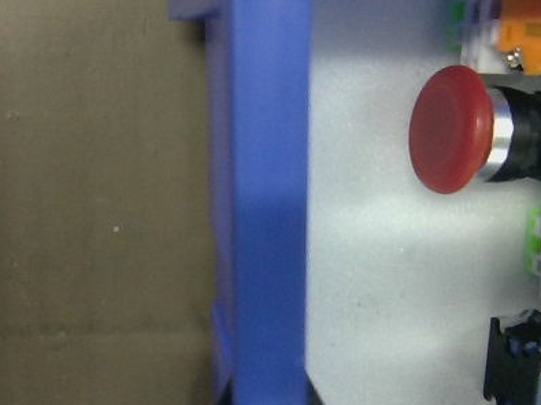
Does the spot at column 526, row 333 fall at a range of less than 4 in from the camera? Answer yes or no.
No
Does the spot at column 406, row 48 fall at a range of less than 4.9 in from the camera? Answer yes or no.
No
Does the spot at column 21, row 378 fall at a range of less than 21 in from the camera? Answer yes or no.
Yes
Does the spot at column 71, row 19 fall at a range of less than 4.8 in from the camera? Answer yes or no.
No
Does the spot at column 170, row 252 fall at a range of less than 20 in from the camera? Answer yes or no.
Yes
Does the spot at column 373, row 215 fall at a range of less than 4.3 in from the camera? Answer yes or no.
No
